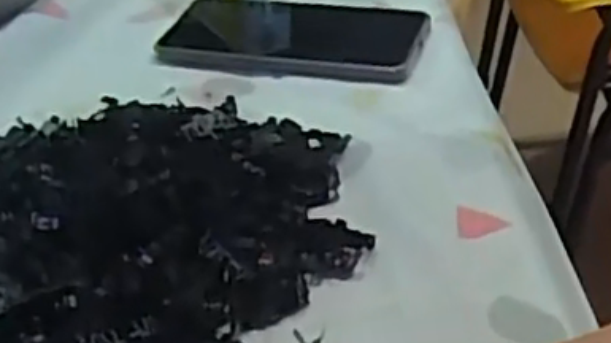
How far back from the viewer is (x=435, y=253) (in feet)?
1.452

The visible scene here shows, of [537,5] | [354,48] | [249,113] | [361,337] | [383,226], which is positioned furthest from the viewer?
[537,5]

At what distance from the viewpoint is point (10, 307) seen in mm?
415

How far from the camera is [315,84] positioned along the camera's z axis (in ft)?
1.866

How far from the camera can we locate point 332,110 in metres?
0.534

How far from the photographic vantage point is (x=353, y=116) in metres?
0.532

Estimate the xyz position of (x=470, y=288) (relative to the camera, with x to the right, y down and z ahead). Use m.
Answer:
(0.069, 0.049, 0.419)

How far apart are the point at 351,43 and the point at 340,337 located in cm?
30.0

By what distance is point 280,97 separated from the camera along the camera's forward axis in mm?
555

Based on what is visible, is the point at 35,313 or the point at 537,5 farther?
the point at 537,5

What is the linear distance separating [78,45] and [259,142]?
189 millimetres

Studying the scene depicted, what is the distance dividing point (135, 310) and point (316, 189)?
0.119m

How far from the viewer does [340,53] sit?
2.227 ft

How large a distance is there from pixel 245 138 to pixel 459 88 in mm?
135

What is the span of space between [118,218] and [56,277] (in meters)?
0.042

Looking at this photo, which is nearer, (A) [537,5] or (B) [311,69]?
(B) [311,69]

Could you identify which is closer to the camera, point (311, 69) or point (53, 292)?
point (53, 292)

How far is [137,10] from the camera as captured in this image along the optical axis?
664 mm

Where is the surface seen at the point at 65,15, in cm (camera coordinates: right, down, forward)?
(-16.2, -10.6, 65.3)

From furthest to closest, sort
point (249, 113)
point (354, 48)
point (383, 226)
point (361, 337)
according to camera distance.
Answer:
1. point (354, 48)
2. point (249, 113)
3. point (383, 226)
4. point (361, 337)

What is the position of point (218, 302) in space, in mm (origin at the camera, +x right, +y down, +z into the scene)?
(-38, 57, 426)

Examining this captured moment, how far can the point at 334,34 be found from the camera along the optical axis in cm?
66.4

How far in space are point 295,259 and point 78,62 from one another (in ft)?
0.795
